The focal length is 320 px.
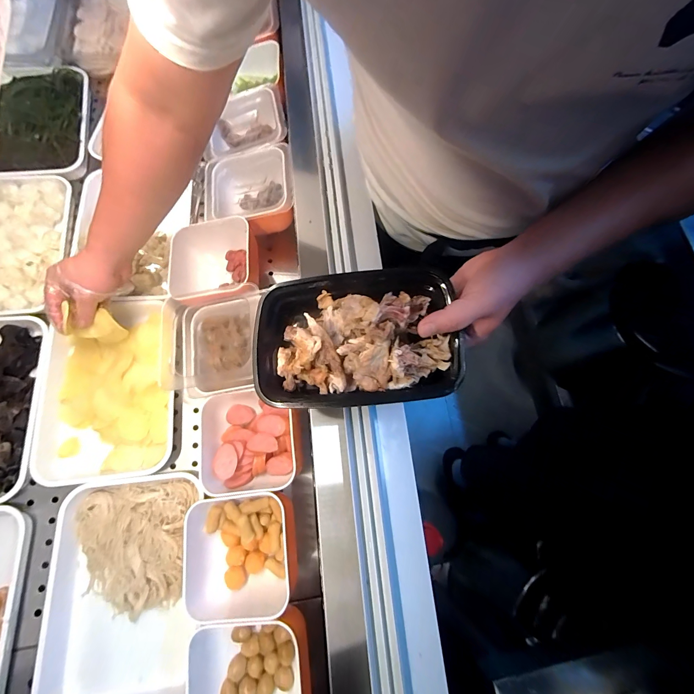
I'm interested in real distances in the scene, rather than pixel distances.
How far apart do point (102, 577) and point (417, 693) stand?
0.475m

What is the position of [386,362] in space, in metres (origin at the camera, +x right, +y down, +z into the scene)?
(0.040, 0.016, 0.325)

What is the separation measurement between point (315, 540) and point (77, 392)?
479 millimetres

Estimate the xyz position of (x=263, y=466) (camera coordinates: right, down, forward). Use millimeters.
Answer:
(-135, 192, 517)

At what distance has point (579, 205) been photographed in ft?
1.030

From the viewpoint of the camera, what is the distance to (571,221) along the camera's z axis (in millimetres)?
307

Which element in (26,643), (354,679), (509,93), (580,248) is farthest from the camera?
(26,643)

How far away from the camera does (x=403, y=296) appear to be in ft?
1.134

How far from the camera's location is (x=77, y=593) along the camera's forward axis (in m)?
0.482

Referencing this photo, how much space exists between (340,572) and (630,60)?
20.12 inches

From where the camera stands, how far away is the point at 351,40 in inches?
8.77

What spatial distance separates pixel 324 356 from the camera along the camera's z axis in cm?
33.8

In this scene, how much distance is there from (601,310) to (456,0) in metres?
1.189

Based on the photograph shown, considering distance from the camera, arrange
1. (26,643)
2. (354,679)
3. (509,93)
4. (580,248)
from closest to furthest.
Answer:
(509,93) < (580,248) < (354,679) < (26,643)

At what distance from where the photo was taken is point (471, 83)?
0.745ft

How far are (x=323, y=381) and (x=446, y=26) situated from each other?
0.288m

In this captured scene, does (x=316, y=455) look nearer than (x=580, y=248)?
No

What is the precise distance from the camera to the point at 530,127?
26.3 centimetres

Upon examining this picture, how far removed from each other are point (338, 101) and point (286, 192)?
0.166 m

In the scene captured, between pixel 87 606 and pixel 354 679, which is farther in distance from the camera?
pixel 87 606

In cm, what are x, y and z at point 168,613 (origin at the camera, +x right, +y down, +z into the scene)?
(-28.0, 41.9, 50.2)

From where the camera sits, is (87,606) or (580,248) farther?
(87,606)

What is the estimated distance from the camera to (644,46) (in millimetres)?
190
